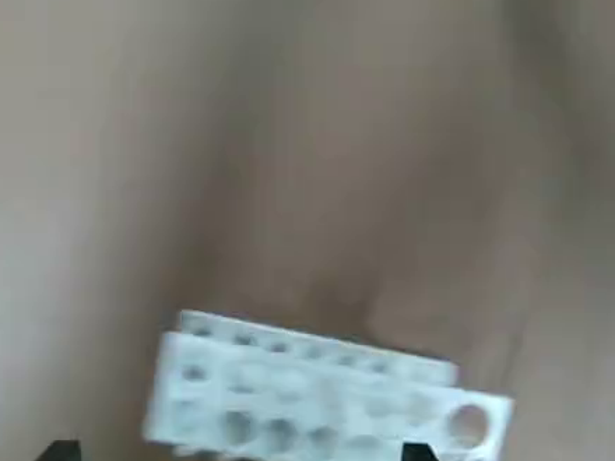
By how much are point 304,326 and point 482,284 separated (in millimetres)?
150

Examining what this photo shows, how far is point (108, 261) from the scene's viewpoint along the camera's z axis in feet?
1.34

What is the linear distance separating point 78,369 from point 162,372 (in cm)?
6.5

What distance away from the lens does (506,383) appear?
0.45 m

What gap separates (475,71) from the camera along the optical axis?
44.7 cm

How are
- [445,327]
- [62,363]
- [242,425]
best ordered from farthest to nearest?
[445,327], [62,363], [242,425]

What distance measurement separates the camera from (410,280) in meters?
0.44

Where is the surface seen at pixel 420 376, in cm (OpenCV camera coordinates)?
(9.0, 11.8, 43.5)

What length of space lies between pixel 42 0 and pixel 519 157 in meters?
0.39

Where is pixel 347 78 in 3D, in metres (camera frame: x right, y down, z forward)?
(0.030, -0.117, 0.433)

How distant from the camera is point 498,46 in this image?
0.45 meters

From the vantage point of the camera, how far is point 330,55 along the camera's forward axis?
1.416 ft

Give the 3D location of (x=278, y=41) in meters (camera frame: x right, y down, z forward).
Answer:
(-0.023, -0.144, 0.426)

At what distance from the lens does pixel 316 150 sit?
430 millimetres

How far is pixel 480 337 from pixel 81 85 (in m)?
0.37

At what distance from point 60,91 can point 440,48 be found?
0.965 ft

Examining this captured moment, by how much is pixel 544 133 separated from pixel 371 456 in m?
0.29

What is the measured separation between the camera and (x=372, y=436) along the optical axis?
33.9cm

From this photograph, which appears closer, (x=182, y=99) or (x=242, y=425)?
(x=242, y=425)

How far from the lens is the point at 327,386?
1.103 ft

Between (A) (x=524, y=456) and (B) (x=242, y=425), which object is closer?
(B) (x=242, y=425)

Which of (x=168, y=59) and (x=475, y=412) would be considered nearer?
(x=475, y=412)

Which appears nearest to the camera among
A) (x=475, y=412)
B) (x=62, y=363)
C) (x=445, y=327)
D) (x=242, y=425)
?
(x=242, y=425)
